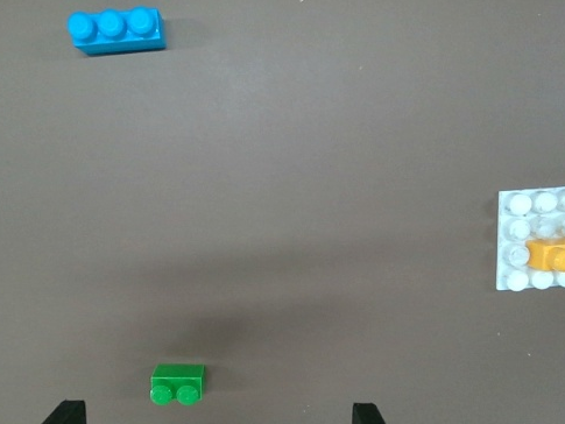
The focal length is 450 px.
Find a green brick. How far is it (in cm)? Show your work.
Position in the image: (177, 384)
Edge pixels: (150, 384), (204, 384)
Apparent size = 204 − 150 = 54 px
Physical size ≈ 6.6 cm
Distance = focal length × physical size / apparent size = 450 × 6.6 / 54 = 55.0 cm
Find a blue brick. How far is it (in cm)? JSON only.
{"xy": [117, 32], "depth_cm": 46.4}
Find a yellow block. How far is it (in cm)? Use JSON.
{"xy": [563, 258], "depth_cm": 51.7}
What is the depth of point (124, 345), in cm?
58.8
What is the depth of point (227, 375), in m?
0.598
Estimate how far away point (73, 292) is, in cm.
57.3
